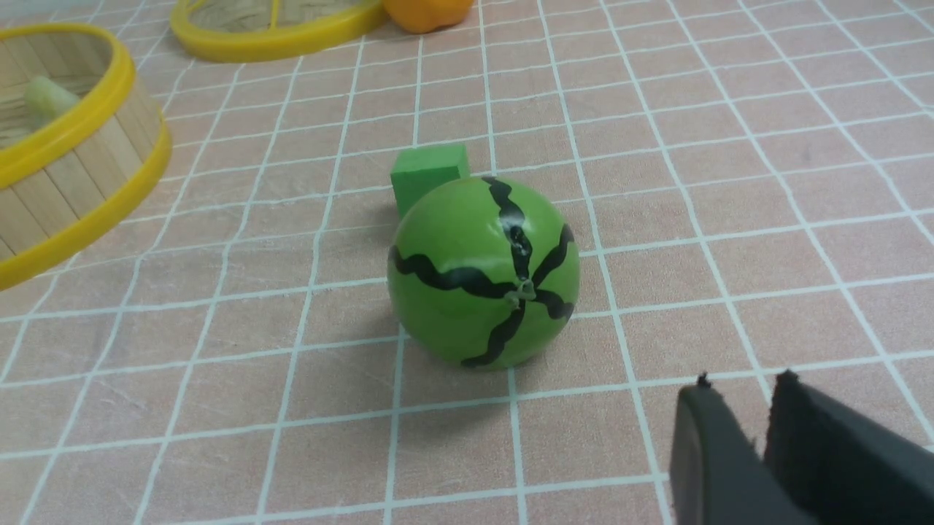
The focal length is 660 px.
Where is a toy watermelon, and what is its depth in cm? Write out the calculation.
Position in the image: (484, 261)
Opposite edges: (387, 272), (579, 272)
Size in the image = 579 - 387 = 192 px
Real size ~ 7.3 cm
Depth = focal length * real size / size in the image = 660 * 7.3 / 192 = 25.1 cm
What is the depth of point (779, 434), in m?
0.110
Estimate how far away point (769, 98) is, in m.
0.398
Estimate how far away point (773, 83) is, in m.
0.408
